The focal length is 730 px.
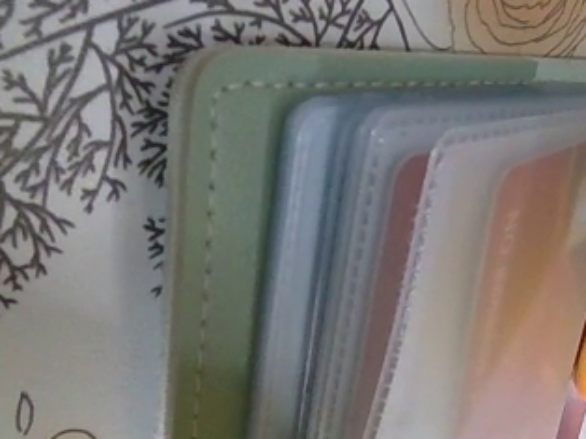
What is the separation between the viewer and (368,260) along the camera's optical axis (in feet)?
0.267

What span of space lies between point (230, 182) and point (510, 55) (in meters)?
0.050

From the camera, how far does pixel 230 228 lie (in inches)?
3.02

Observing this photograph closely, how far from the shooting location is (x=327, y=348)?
0.084m

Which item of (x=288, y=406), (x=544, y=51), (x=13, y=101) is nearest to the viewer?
(x=13, y=101)

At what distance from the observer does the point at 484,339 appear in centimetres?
10.1

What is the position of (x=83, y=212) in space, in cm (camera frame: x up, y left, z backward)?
(0.1, 2.1, -7.3)

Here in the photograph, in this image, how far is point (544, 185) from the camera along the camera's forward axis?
0.099 meters

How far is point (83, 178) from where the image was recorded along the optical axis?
7.2cm

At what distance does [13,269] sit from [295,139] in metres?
0.031

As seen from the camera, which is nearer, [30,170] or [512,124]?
[30,170]

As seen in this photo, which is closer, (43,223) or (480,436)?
(43,223)

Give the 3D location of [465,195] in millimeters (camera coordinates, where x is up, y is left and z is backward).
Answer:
(3, -21, -87)

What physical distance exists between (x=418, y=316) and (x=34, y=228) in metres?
0.046

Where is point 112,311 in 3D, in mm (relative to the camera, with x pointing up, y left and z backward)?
(-10, 19, -78)

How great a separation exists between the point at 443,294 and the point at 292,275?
22mm

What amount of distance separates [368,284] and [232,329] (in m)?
0.016

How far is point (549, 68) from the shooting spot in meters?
0.109

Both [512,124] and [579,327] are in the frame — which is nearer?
[512,124]

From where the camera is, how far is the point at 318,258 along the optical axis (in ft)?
0.268

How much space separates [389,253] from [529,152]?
0.084 feet

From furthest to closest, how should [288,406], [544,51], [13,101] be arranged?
1. [544,51]
2. [288,406]
3. [13,101]

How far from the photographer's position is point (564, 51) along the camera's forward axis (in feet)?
0.365
